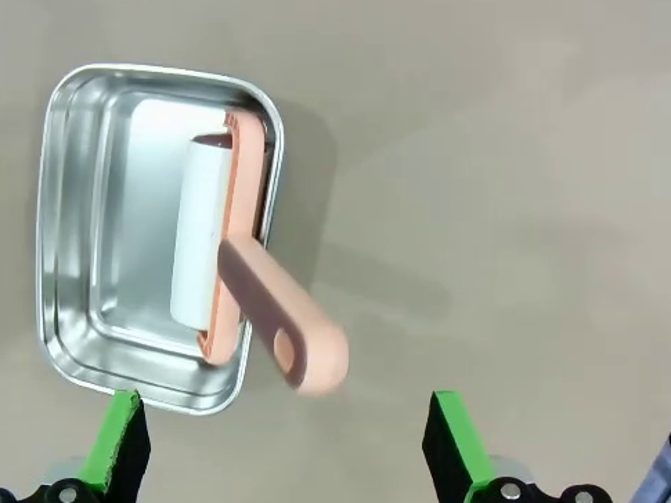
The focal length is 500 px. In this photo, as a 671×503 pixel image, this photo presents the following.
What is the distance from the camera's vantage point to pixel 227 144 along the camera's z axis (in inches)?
9.65

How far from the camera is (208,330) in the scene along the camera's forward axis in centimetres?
26.0

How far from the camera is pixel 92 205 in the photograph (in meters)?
0.29

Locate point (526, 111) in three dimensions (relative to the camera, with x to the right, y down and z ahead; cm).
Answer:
(11.5, -8.4, 27.8)

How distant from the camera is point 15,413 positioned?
338 mm

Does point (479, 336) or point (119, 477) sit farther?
point (479, 336)

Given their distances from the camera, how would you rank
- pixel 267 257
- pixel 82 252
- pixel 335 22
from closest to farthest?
pixel 267 257 → pixel 335 22 → pixel 82 252

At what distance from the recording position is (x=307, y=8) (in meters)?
0.27

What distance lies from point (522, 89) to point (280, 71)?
0.468 ft

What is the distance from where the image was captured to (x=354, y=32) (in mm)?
268

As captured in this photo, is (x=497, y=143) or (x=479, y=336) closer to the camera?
(x=497, y=143)

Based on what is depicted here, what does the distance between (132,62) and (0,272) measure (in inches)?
7.11

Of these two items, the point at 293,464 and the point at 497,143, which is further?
the point at 293,464

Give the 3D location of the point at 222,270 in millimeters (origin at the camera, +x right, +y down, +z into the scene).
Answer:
(-53, 9, 229)

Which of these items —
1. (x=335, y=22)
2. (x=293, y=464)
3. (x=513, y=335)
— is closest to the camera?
(x=335, y=22)

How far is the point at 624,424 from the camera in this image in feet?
1.10

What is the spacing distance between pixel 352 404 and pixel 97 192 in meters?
0.22

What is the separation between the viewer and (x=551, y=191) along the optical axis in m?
0.29

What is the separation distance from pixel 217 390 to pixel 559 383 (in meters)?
0.23

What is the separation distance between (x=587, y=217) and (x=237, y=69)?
0.23 metres

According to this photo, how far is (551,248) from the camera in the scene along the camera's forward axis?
29.9 cm

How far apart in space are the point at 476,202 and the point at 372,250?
0.228ft

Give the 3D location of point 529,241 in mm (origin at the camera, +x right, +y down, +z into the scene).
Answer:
(121, -7, 298)
